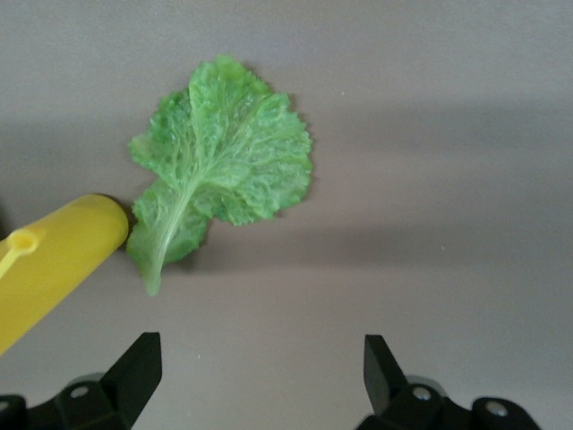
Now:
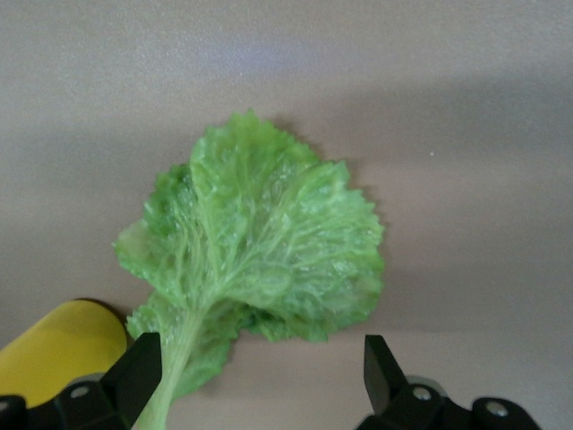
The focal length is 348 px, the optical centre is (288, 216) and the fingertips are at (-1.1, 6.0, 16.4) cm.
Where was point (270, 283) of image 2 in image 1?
[236, 171]
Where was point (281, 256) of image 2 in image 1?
[244, 156]
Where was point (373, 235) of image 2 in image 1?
[305, 145]
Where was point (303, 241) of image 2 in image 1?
[259, 147]
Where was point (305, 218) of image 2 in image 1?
[261, 129]
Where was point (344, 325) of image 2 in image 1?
[284, 206]
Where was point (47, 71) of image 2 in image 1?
[84, 18]
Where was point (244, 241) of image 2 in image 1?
[221, 144]
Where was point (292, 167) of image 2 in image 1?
[253, 97]
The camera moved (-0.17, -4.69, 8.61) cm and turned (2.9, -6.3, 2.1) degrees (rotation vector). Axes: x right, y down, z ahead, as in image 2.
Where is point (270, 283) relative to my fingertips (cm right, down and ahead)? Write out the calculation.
Same point in image 1: (236, 171)
Lens distortion: small
Corrected for the turn = (236, 171) rotated by (-2.9, 6.3, -2.1) degrees = (274, 190)
Parallax in y = 190 − 283 = -93 px
Pixels from centre = 190 − 216 = -26 px
Depth = (focal length × move down − pixels from centre × move ahead) / parallax = (348 × (-4.69) − (-26) × 8.61) / (-93) = (-1632.12 − (-223.86)) / (-93) = -1408.26 / (-93) = 15.1 cm
Right of the camera = (x − centre x) × depth / focal length = (270 − 288) × 15.1 / 348 = -0.8 cm
Down from the camera = (y − centre y) × depth / focal length = (283 − 216) × 15.1 / 348 = 2.9 cm
From the fingertips = (right, down, depth) − fingertips = (-0.8, 2.9, 15.1) − (-1.1, 6.0, 16.4) = (0.3, -3.1, -1.3) cm
Would closing now pinch that exact spot? no
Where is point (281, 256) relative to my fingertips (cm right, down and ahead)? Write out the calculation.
Same point in image 1: (244, 156)
Lens distortion: small
Corrected for the turn = (244, 156) rotated by (-2.9, 6.3, -2.1) degrees = (281, 175)
Parallax in y = 175 − 256 = -81 px
Pixels from centre = 175 − 216 = -41 px
Depth = (focal length × move down − pixels from centre × move ahead) / parallax = (348 × (-4.69) − (-41) × 8.61) / (-81) = (-1632.12 − (-353.01)) / (-81) = -1279.11 / (-81) = 15.8 cm
Right of the camera = (x − centre x) × depth / focal length = (281 − 288) × 15.8 / 348 = -0.3 cm
Down from the camera = (y − centre y) × depth / focal length = (256 − 216) × 15.8 / 348 = 1.8 cm
From the fingertips = (right, down, depth) − fingertips = (-0.3, 1.8, 15.8) − (-1.1, 6.0, 16.4) = (0.8, -4.2, -0.6) cm
Would closing now pinch that exact spot? no
